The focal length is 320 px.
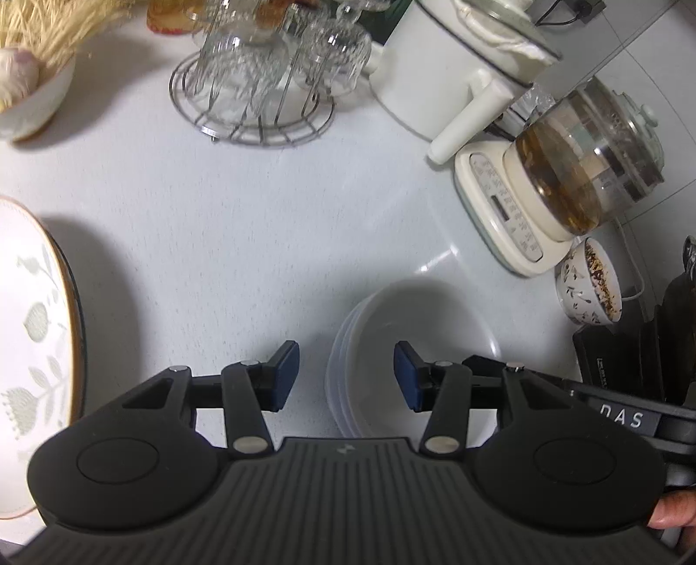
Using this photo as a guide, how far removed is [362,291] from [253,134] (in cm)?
16.5

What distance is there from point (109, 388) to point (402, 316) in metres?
0.194

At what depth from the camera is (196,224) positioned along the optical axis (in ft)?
0.693

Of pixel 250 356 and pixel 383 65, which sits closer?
pixel 250 356

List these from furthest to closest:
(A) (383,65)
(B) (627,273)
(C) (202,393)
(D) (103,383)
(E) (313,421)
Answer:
(B) (627,273) > (A) (383,65) > (E) (313,421) > (D) (103,383) > (C) (202,393)

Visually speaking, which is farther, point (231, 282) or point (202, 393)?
point (231, 282)

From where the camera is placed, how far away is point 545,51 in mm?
218

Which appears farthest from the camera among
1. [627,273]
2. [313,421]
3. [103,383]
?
[627,273]

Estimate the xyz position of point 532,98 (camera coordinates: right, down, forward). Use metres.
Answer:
(0.419, -0.402, 0.578)

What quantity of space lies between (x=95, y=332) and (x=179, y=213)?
0.335ft

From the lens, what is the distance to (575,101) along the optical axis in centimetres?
25.2

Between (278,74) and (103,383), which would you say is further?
(278,74)

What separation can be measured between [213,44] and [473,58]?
234mm

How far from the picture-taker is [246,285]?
0.212 metres

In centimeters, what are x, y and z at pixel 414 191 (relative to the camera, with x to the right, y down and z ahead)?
(6.7, -8.4, 31.8)

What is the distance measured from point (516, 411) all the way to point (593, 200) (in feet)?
1.094

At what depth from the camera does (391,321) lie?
0.694 ft

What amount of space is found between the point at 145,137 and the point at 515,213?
374 millimetres

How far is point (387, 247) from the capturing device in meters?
0.275

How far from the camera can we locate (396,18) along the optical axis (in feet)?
1.095

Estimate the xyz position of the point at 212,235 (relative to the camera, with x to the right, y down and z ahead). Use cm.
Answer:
(-9.5, -2.7, 21.4)

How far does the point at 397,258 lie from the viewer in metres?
0.276

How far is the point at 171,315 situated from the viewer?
0.183 m
